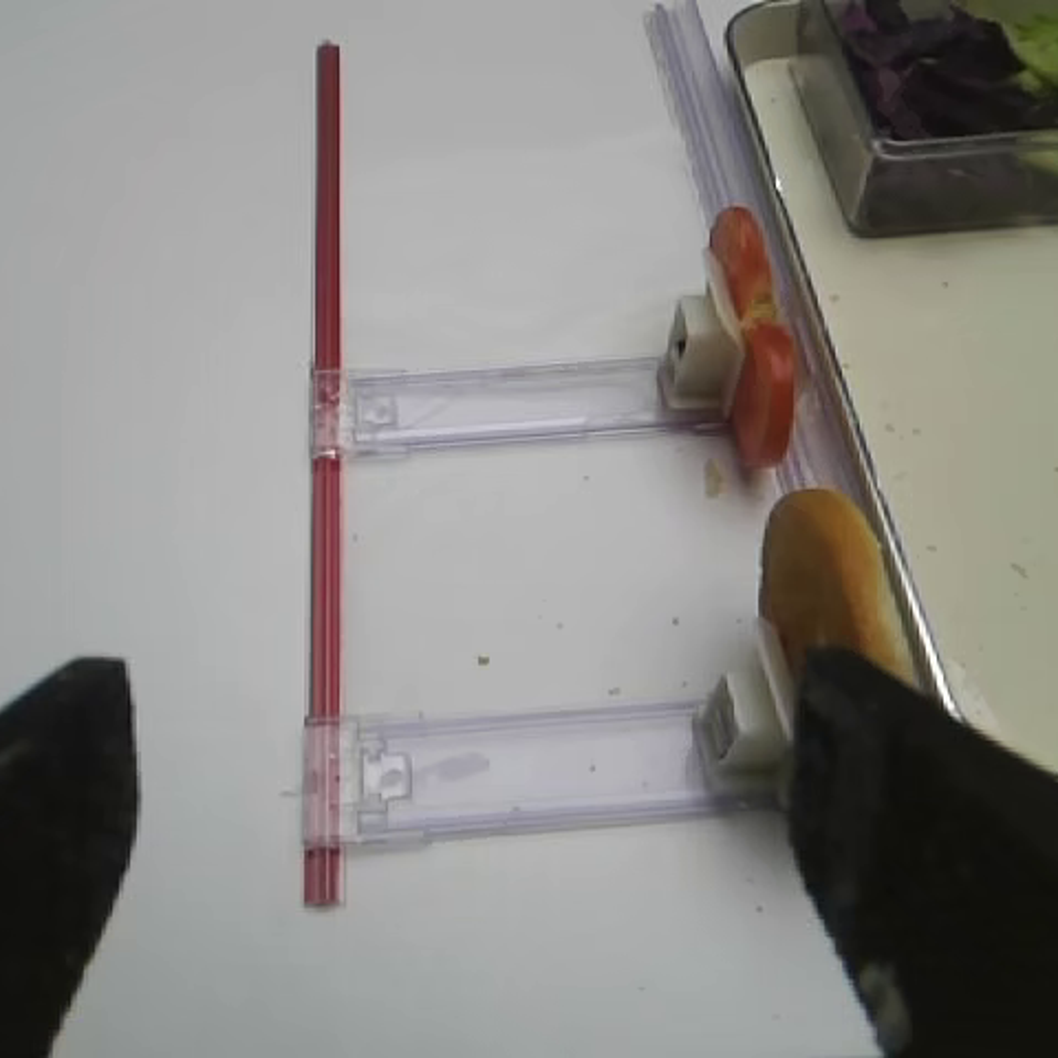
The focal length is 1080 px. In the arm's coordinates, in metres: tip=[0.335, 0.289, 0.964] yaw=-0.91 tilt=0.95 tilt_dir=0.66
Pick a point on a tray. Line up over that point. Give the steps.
Tray: pixel (984, 441)
Spot straight below the gripper: (455, 992)
Offset right in the image ≈ 0.179 m
Offset up in the image ≈ 0.167 m
Image right, in the arm's axes = (cos(yaw), sin(yaw)) = (cos(-0.91), sin(-0.91)) = (0.614, -0.790)
Image up, in the arm's axes = (-sin(yaw), cos(yaw)) = (0.790, 0.614)
Move = offset right * image right + offset up * image up = 0.179 * (0.614, -0.790) + 0.167 * (0.790, 0.614) = (0.242, -0.039) m
New position = tip + move = (0.335, 0.289) + (0.242, -0.039) = (0.577, 0.250) m
Length of the move = sqrt(0.242^2 + (-0.039)^2) = 0.245 m
Lined up before moving (within 0.02 m)? 0.245 >= 0.02, so no
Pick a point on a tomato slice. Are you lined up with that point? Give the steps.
Tomato slice: pixel (752, 364)
Spot straight below the gripper: (455, 992)
Offset right in the image ≈ 0.092 m
Offset up in the image ≈ 0.167 m
Image right, in the arm's axes = (cos(yaw), sin(yaw)) = (cos(-0.91), sin(-0.91)) = (0.614, -0.790)
Image up, in the arm's axes = (-sin(yaw), cos(yaw)) = (0.790, 0.614)
Move = offset right * image right + offset up * image up = 0.092 * (0.614, -0.790) + 0.167 * (0.790, 0.614) = (0.188, 0.030) m
New position = tip + move = (0.335, 0.289) + (0.188, 0.030) = (0.523, 0.319) m
Length of the move = sqrt(0.188^2 + 0.030^2) = 0.190 m
Lined up (within 0.02 m)? 0.190 >= 0.02, so no
